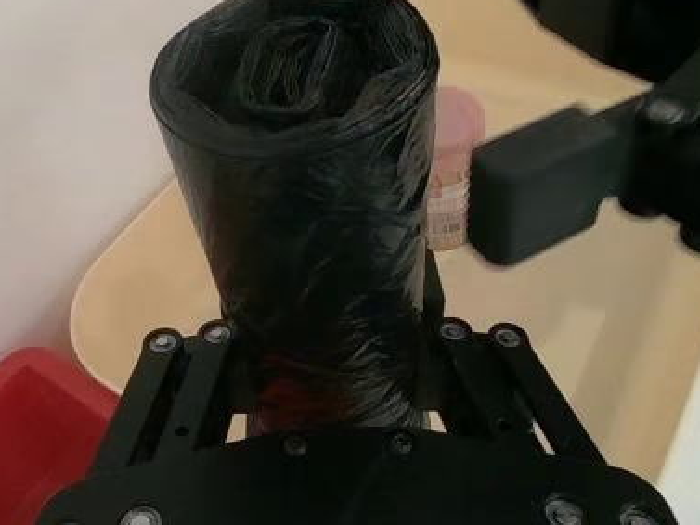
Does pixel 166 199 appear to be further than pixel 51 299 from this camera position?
Yes

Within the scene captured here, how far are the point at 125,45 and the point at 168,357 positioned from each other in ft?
0.71

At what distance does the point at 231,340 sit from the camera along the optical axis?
153mm

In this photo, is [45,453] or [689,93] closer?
[689,93]

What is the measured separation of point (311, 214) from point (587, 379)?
29.3 centimetres

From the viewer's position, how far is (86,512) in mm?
109

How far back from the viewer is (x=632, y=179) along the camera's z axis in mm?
103

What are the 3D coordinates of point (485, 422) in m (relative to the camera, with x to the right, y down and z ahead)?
(0.025, 0.029, 0.138)

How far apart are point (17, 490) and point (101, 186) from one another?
141 millimetres

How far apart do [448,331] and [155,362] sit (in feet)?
0.20

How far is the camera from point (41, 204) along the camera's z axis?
31.0 centimetres

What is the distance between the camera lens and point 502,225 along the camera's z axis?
3.70 inches

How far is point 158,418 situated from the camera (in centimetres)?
14.2

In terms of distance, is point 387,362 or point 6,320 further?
point 6,320

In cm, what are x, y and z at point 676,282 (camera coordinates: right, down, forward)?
(16.9, 1.0, 39.0)

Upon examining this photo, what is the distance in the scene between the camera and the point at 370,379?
0.15 meters

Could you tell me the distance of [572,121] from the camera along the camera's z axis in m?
0.10
